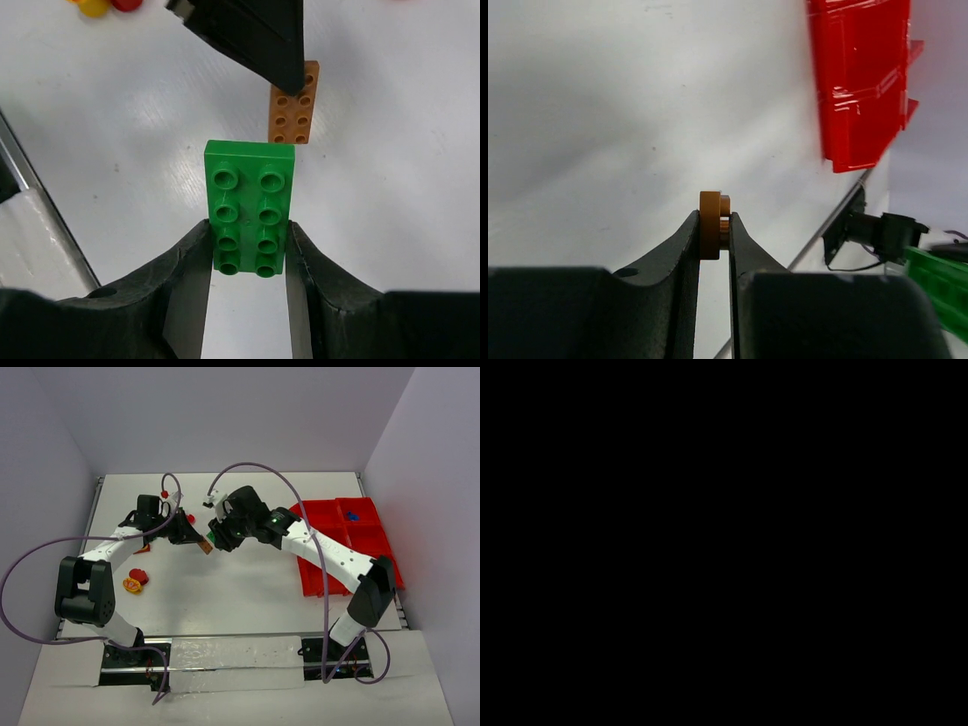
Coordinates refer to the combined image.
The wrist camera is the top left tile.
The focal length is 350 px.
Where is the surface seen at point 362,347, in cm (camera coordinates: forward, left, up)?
(4.4, -1.6, -2.2)

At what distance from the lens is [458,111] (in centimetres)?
32.5

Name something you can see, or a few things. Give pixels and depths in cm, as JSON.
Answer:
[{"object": "orange brick", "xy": [294, 113], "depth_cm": 24.2}, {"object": "green brick", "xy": [249, 207], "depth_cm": 13.0}]

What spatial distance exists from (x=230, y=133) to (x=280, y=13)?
185 mm

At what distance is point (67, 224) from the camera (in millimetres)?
392

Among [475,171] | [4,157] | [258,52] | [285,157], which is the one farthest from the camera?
[4,157]

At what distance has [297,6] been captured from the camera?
182 mm

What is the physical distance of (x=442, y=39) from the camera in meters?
0.329

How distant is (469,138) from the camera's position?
324mm

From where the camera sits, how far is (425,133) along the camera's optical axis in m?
0.330

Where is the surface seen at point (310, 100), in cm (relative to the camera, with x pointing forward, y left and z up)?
(23.3, -4.8, 5.4)

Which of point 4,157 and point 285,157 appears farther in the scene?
point 4,157

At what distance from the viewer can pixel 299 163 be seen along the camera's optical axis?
0.351 meters

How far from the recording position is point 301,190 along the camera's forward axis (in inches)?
13.78

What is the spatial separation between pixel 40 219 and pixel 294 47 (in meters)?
0.340

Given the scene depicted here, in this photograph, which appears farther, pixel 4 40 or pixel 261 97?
pixel 4 40

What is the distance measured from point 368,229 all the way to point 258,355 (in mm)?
176

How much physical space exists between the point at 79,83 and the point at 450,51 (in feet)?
1.283
